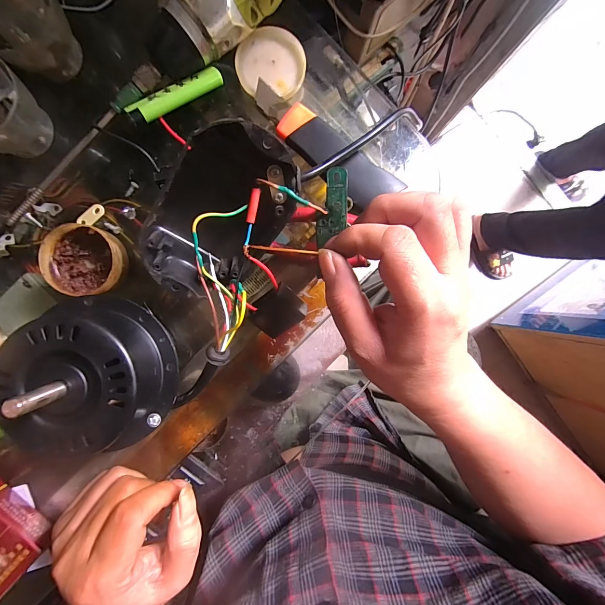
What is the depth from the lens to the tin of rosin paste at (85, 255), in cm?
24.9
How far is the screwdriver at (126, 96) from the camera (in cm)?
24.2
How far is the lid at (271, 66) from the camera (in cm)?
25.9
